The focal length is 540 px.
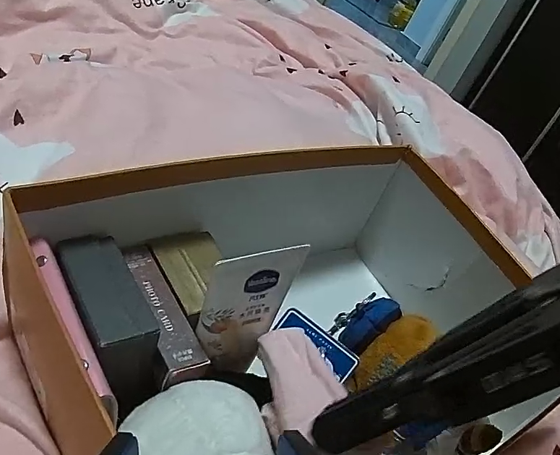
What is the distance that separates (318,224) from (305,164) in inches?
2.93

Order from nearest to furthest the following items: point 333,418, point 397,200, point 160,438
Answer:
point 333,418
point 160,438
point 397,200

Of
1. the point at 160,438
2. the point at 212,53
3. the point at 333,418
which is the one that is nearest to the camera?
the point at 333,418

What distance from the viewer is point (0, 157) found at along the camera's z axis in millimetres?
412

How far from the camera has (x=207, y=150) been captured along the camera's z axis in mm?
447

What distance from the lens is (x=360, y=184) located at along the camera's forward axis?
41.3 cm

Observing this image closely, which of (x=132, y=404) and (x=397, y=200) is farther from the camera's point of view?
(x=397, y=200)

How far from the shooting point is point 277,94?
59.3 centimetres

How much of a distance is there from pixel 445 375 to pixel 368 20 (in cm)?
398.4

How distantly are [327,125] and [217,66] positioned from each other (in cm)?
18.3

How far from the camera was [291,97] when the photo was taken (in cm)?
59.5

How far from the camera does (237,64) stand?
0.687 m

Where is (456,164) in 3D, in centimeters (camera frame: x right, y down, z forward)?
(20.3, -7.6, 59.6)

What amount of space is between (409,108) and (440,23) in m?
2.876

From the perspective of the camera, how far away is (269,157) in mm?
335

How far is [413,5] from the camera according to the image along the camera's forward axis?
3753 mm

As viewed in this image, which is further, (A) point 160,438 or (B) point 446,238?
(B) point 446,238

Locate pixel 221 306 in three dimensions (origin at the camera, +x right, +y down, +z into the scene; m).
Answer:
(-0.030, 0.041, 0.277)

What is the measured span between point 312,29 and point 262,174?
2.210 ft

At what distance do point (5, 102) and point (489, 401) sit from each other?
1.498ft

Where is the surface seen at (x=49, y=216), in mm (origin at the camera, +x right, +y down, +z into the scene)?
(-120, -8, 264)

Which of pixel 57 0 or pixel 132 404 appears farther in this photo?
pixel 57 0

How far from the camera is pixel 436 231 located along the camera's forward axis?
1.336ft
